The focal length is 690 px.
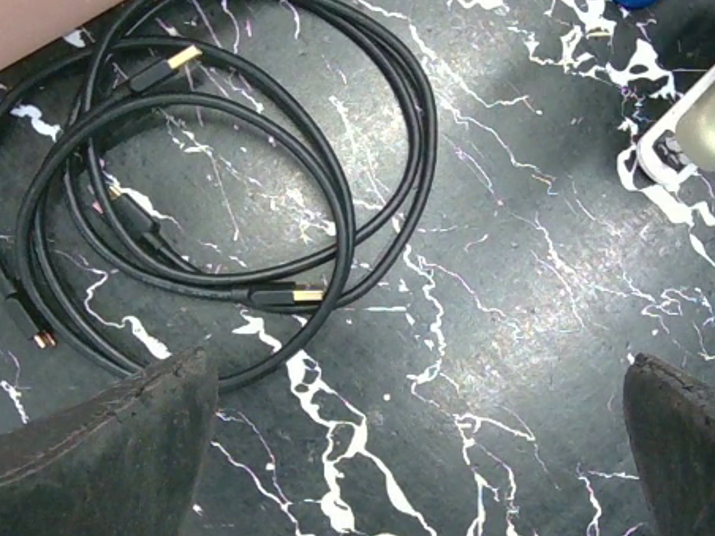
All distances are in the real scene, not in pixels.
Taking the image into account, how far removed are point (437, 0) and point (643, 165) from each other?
12.7 cm

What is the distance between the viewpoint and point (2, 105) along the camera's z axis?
303 millimetres

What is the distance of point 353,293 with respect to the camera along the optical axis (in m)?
0.313

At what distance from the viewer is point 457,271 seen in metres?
0.321

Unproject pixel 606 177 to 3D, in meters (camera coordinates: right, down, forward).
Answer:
(0.122, -0.044, 0.325)

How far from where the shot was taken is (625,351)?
32.5cm

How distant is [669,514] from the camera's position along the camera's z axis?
0.115 m

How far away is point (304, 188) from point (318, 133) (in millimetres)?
28

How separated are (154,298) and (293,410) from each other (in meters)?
0.079

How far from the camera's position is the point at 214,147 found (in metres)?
0.314

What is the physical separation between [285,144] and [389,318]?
91 millimetres

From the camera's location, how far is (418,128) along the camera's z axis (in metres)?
0.315

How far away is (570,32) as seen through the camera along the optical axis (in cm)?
32.4

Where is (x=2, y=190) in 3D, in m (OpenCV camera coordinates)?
(-0.151, -0.033, 0.310)

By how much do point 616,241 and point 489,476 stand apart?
0.426 ft

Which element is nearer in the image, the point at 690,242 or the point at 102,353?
the point at 102,353

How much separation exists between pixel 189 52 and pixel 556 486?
25.6 cm

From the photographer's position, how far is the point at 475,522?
321mm

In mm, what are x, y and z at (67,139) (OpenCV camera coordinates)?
(-116, -51, 288)
